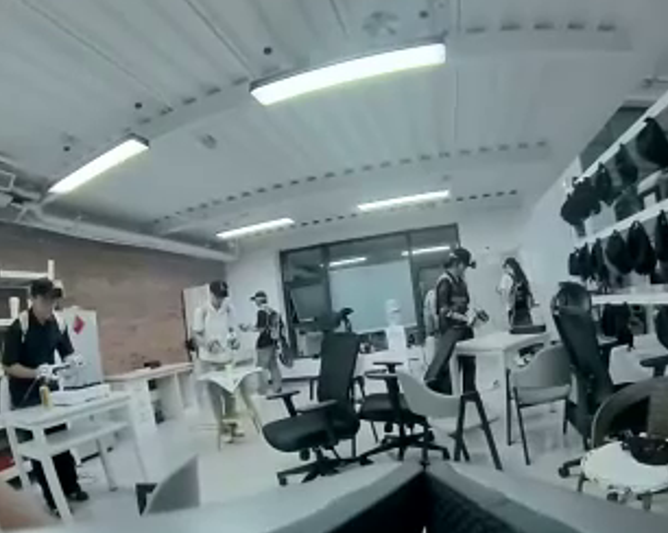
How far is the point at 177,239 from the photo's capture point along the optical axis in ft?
17.01

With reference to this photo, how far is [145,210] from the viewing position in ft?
15.07

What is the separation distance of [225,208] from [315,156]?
1.61 m

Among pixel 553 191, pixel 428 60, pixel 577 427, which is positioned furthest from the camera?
pixel 553 191

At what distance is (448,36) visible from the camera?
1.95 metres

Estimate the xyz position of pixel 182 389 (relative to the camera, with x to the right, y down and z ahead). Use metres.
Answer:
(-2.344, 1.768, 4.770)

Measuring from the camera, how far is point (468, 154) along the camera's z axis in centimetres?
372.8

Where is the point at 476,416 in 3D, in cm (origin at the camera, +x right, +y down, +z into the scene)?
(77.8, 85.2, 160.3)

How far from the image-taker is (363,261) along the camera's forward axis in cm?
462.3

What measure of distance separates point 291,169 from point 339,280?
1.62m

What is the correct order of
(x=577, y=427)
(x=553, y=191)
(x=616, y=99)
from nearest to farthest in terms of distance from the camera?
(x=577, y=427)
(x=616, y=99)
(x=553, y=191)

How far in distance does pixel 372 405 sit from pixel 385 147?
275.1cm

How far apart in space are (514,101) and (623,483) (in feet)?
10.44

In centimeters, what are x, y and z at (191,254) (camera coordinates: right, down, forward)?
(-222.9, -20.6, 521.5)

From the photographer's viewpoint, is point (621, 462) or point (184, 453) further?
point (184, 453)

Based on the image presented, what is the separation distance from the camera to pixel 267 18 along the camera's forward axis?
187.0cm

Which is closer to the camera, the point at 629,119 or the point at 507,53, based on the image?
the point at 507,53

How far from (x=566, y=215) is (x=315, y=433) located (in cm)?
231.4

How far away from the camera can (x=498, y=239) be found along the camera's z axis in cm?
421.3

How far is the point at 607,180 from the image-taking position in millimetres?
1445

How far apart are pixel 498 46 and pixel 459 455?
2.61m

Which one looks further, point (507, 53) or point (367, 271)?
point (367, 271)

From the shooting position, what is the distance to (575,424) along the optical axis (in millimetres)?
1284
